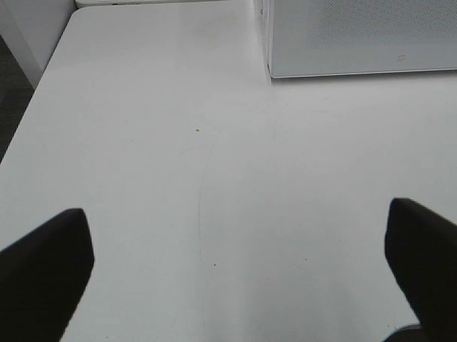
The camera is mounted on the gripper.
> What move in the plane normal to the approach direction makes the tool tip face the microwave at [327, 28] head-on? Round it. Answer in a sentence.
Jog 0.12 metres right and 0.04 metres up.
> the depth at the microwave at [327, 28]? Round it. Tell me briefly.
0.48 metres or so.
